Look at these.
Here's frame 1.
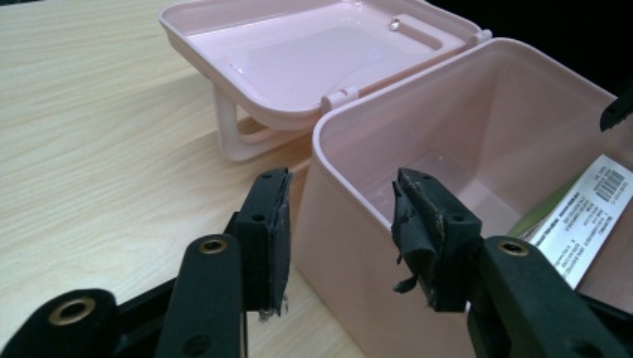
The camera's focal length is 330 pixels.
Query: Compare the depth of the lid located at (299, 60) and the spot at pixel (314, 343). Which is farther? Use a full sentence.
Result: Of the lid located at (299, 60) and the spot at pixel (314, 343), the more distant from the viewpoint is the lid located at (299, 60).
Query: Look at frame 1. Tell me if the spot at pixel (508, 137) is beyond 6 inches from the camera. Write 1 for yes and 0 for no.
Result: 1
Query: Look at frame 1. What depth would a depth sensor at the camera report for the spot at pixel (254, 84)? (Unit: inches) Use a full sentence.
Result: Looking through the camera, the spot at pixel (254, 84) is about 8.3 inches away.
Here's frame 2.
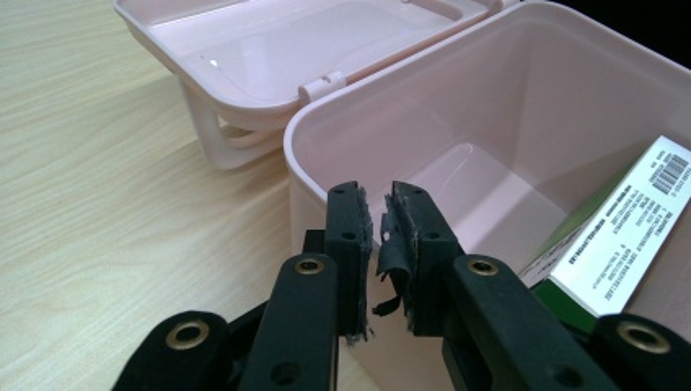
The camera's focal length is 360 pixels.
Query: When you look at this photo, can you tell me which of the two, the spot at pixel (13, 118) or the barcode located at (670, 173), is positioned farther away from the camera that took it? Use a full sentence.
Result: Of the spot at pixel (13, 118) and the barcode located at (670, 173), the more remote from the camera is the spot at pixel (13, 118).
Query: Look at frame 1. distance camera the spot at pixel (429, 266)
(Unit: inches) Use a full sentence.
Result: The spot at pixel (429, 266) is at a depth of 3.1 inches.
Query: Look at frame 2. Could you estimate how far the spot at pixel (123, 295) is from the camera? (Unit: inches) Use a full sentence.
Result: Relative to the camera, the spot at pixel (123, 295) sits at a depth of 8.3 inches.
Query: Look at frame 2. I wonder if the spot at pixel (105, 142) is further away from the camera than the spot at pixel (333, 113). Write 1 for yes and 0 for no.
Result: 1
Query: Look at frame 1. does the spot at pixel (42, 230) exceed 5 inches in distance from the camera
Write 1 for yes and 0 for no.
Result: 1
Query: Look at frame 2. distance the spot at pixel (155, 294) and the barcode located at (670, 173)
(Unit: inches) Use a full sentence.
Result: Measured point to point, the spot at pixel (155, 294) and the barcode located at (670, 173) are 11.9 inches apart.
